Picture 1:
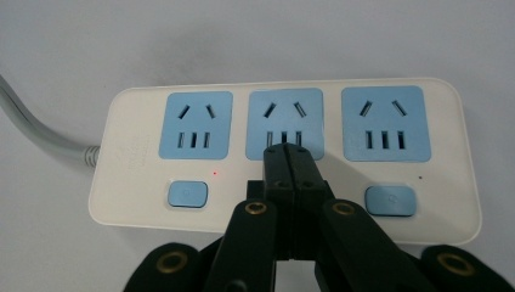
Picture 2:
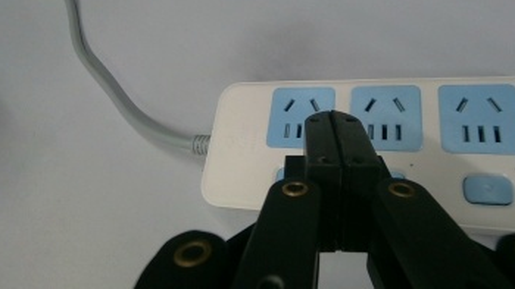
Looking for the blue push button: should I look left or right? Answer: right
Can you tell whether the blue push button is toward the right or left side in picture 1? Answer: right
